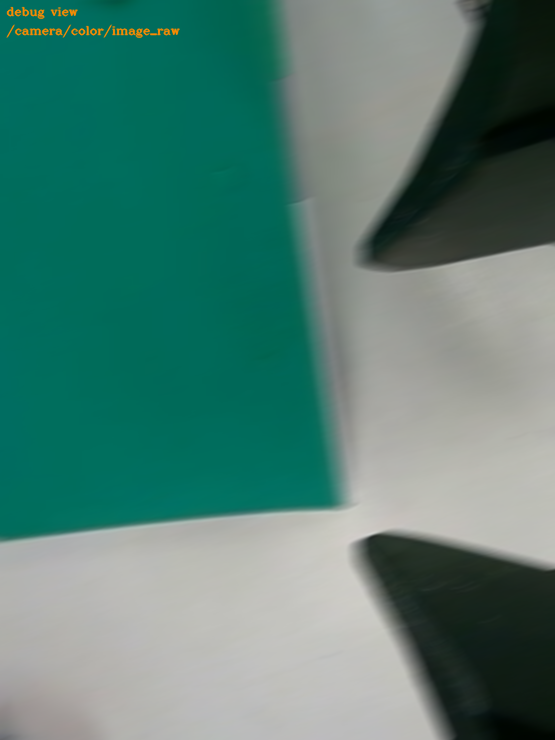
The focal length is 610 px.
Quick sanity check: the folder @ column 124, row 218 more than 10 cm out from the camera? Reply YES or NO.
YES

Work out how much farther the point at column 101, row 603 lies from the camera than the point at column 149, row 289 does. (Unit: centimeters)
15.6 cm

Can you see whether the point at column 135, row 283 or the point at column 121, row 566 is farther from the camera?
The point at column 121, row 566

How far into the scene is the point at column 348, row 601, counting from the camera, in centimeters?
37.6 cm

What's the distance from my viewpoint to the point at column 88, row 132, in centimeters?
19.5 cm

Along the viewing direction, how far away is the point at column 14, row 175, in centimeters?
20.5 cm

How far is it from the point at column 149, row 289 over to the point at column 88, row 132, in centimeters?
6.1 cm

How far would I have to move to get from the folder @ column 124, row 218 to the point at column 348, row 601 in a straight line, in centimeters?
27.4 cm

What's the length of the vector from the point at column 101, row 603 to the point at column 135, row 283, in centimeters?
25.0 cm

